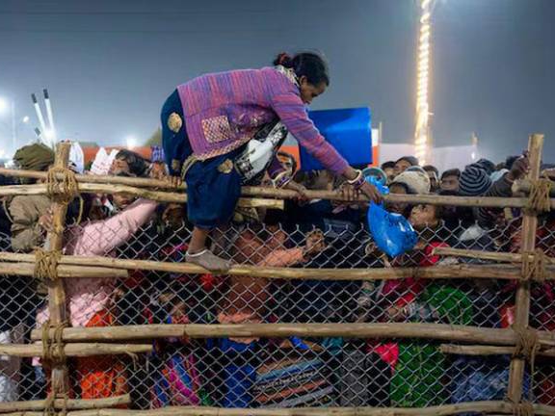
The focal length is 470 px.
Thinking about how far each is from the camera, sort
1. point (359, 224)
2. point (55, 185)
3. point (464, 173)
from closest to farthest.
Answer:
point (55, 185) < point (359, 224) < point (464, 173)

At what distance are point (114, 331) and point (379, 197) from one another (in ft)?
6.32

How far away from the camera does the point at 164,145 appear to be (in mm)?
2987

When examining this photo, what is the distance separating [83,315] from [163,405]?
86 cm

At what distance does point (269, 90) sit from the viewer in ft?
9.10

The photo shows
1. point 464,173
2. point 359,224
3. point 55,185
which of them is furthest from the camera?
point 464,173

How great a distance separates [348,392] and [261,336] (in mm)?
766

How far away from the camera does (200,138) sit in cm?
284

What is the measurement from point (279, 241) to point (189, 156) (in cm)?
88

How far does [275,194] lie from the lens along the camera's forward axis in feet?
9.98

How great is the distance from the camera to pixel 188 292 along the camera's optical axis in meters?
3.24

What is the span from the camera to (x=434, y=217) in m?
3.60

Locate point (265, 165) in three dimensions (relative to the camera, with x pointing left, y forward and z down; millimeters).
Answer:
(80, 3004, -277)

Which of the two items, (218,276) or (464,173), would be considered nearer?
(218,276)

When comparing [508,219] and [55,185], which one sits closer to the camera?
[55,185]

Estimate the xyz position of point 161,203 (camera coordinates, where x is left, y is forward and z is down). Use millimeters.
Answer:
(817, 3227, -31)

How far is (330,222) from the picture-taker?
3.52 m

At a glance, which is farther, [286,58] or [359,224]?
[359,224]

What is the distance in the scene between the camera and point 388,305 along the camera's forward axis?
3317 mm

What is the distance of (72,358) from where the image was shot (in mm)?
3126

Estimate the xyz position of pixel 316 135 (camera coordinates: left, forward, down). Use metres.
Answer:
(-0.23, 2.75, -0.43)

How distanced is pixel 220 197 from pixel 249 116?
21.0 inches

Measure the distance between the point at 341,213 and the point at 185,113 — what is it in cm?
142
